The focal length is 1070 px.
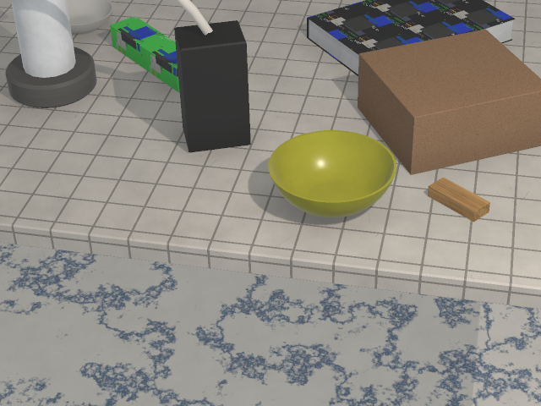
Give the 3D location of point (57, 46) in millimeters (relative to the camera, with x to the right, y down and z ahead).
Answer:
(-284, -208, 1416)

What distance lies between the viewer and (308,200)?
3.845ft

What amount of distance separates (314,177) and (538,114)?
0.931 ft

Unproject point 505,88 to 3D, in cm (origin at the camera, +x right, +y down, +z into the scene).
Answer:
(28.2, -13.8, 128.9)

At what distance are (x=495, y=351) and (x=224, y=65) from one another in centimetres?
93.7

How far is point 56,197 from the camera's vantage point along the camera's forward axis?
127.2 cm

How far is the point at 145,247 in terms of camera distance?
3.954ft

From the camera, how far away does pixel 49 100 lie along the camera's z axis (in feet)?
4.682

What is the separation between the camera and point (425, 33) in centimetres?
150.9

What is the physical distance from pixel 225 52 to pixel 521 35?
0.524 meters

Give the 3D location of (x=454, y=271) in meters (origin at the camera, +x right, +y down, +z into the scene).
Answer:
(0.197, 0.073, 1.146)

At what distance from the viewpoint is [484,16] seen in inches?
60.87

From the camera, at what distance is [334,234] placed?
1.201 metres

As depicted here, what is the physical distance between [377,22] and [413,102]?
30.7 centimetres

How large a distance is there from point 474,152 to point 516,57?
143 millimetres

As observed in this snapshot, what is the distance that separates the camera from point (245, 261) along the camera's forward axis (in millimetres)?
1186

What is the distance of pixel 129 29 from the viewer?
1.539 metres

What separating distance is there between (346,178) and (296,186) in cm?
6.3
